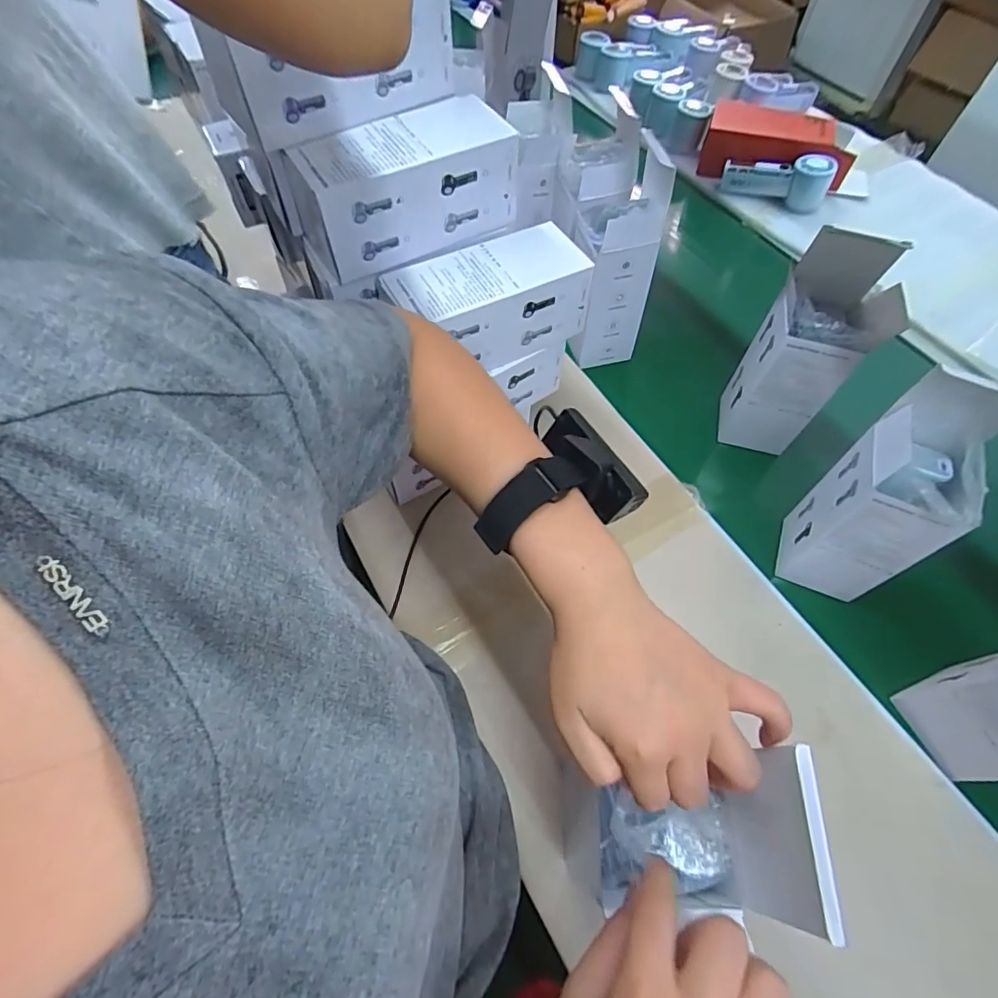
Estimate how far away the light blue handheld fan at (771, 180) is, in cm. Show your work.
Endpoints: (726, 161), (829, 190)
True size ≈ 16.6 cm
Size in pixels = sqrt((829 - 726)^2 + (190 - 161)^2) = 107 px
Focal length ≈ 520 px
Distance = focal length * true size / size in pixels = 520 * 16.6 / 107 = 80.7 cm
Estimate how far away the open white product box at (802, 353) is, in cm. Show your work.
Endpoints: (884, 237), (759, 452)
True size ≈ 24.7 cm
Size in pixels = sqrt((884 - 759)^2 + (452 - 237)^2) = 249 px
Distance = focal length * true size / size in pixels = 520 * 24.7 / 249 = 51.6 cm
